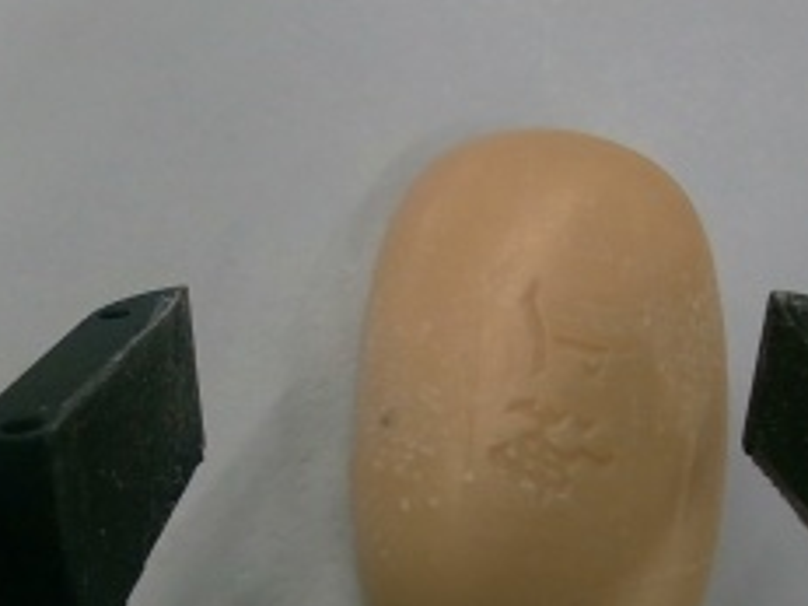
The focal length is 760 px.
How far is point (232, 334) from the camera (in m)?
0.137
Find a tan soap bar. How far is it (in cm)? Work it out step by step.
Position in the image: (543, 401)
Opposite edges: (357, 410), (727, 430)
Span in pixels = sqrt((727 - 357)^2 + (430 - 410)^2) = 371 px
Actual span ≈ 5.6 cm
Depth = focal length * actual span / span in pixels = 760 * 5.6 / 371 = 11.5 cm
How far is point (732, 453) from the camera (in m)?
0.137
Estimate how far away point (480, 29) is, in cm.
15.3
